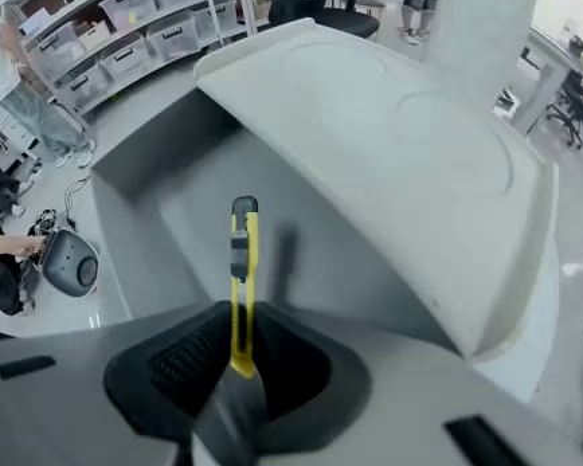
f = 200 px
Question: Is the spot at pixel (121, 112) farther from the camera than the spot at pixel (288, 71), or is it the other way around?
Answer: The spot at pixel (121, 112) is the farther one.

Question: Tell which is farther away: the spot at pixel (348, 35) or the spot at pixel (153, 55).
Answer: It's the spot at pixel (153, 55).

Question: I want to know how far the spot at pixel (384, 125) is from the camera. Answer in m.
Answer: It's 0.099 metres away.

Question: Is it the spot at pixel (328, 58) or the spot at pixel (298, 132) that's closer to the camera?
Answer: The spot at pixel (298, 132) is in front.

